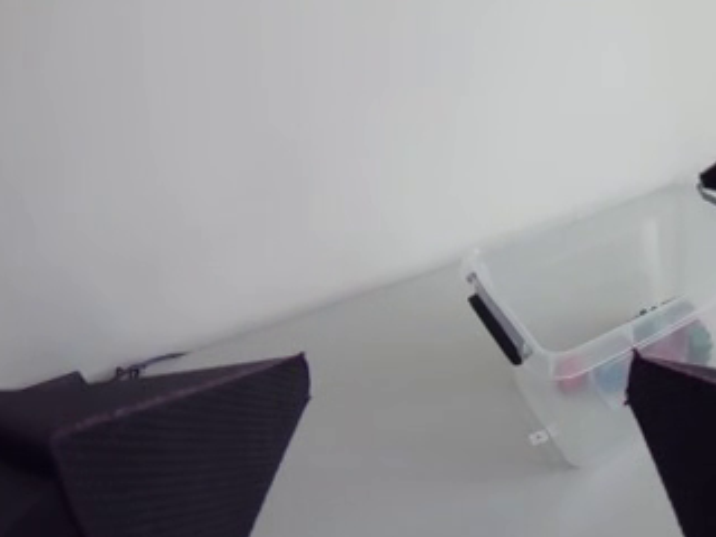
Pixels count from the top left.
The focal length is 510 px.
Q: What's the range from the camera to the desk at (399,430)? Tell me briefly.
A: 21.7 inches.
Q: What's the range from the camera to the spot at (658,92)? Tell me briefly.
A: 27.7 inches.
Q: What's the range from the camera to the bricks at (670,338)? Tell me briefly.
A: 13.5 inches.
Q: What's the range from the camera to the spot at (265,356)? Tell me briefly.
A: 29.9 inches.
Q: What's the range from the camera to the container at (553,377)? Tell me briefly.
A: 12.8 inches.
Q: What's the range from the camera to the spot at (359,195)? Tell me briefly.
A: 29.7 inches.
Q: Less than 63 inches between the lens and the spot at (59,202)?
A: yep
